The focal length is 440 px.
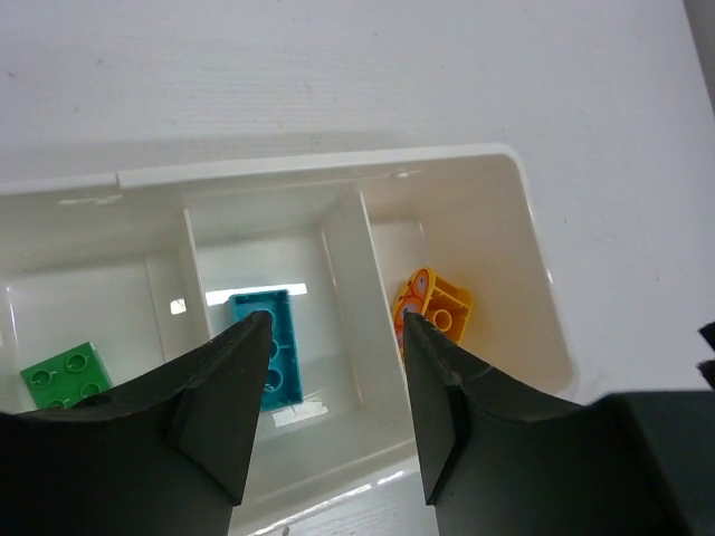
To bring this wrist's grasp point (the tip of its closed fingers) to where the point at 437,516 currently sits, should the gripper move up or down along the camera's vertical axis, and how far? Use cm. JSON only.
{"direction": "down", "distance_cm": 3.7}

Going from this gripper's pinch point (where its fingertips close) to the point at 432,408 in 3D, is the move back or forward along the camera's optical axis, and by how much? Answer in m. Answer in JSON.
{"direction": "back", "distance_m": 0.050}

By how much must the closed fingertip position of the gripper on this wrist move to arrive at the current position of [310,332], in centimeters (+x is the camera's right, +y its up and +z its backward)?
(-2.5, -2.0, -12.1)

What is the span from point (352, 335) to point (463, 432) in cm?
19.8

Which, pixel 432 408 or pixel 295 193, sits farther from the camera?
pixel 295 193

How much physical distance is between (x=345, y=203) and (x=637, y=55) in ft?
1.42

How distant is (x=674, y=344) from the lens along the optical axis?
0.41 meters

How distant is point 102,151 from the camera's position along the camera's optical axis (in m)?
0.24

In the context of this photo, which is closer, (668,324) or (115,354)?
(115,354)

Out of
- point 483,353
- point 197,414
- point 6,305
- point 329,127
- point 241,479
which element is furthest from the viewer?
point 329,127

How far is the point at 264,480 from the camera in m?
0.20

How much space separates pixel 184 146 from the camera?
0.864 feet

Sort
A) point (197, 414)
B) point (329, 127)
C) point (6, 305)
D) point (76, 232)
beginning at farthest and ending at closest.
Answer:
point (329, 127) → point (6, 305) → point (76, 232) → point (197, 414)

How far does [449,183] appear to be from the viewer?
260 mm

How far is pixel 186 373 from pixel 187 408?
0.02m

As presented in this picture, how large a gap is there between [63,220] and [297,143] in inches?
6.14

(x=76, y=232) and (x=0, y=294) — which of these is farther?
(x=0, y=294)

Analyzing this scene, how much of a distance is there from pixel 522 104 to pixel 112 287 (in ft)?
1.15

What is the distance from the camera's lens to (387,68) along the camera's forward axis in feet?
1.09

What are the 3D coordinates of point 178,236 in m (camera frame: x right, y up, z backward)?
(-0.094, 0.020, -0.225)

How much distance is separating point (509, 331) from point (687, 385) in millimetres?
279

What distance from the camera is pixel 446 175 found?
248mm

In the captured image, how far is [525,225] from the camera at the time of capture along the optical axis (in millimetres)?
240

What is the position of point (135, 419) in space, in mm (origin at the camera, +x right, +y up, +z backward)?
(-31, -20, -59)

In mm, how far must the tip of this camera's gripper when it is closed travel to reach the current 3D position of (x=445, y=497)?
72

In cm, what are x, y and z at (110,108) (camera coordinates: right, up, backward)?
(-14.5, 9.6, -25.0)

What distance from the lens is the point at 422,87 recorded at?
34.2 cm
